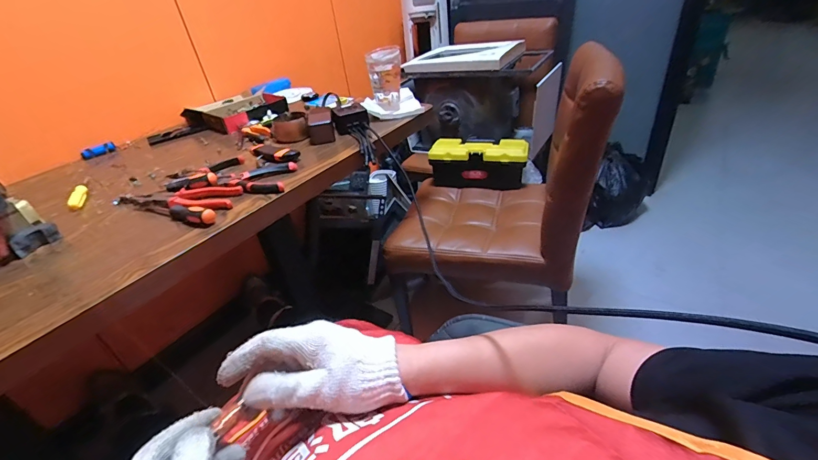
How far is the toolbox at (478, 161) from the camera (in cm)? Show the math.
Endpoints: (427, 159), (528, 160)
Actual size ≈ 32.3 cm
Apparent size = √((528 − 427)² + (160 − 159)²) = 101 px
Focal length ≈ 380 px
Depth = focal length × actual size / apparent size = 380 × 32.3 / 101 = 121.5 cm
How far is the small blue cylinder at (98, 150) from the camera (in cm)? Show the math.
Endpoints: (80, 155), (115, 145)
Actual size ≈ 9.2 cm
Apparent size = √((115 − 80)² + (155 − 145)²) = 36 px
Depth = focal length × actual size / apparent size = 380 × 9.2 / 36 = 97.1 cm
